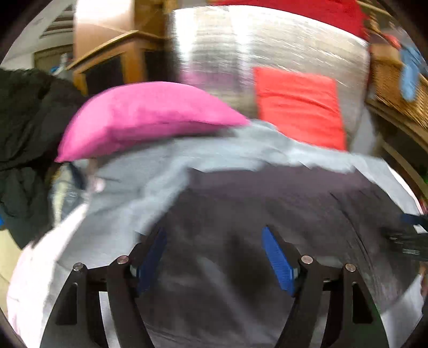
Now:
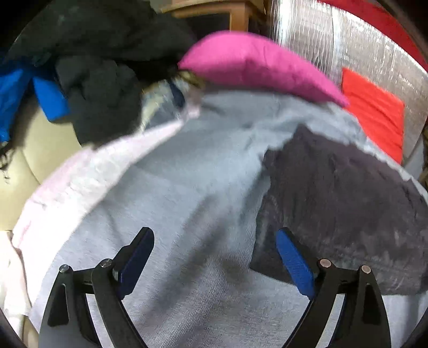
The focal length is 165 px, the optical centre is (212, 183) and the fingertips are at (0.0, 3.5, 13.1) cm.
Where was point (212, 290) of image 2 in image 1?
out of view
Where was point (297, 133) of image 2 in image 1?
[191, 179]
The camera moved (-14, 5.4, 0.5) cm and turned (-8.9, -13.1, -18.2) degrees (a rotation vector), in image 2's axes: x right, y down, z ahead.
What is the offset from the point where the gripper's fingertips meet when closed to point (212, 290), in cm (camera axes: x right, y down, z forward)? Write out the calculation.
In image 1: out of view, so can't triangulate
Depth by eye ≈ 14.0 cm
Right of the camera ≈ -0.1 cm
Down from the camera ≈ 10.7 cm
From the fingertips = (right, down, depth) - fingertips = (-0.1, 10.7, 14.0) - (0.0, 3.5, 13.1) = (-0.1, 7.2, 0.9) cm
Between the fingers? no
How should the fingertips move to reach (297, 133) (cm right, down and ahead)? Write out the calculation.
In image 1: (191, 179)
Lens distortion: too large to triangulate
Depth by eye ≈ 27.7 cm
Right of the camera ≈ 16.4 cm
Down from the camera ≈ -9.8 cm
From the fingertips = (right, down, depth) - fingertips = (16.4, -9.8, 27.7) - (0.0, 3.5, 13.1) = (16.4, -13.3, 14.6) cm
Between the fingers? no
